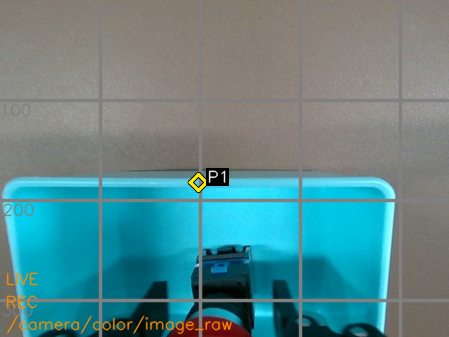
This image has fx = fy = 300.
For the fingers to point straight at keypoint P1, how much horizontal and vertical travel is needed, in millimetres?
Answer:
Left by 5 mm and up by 67 mm.
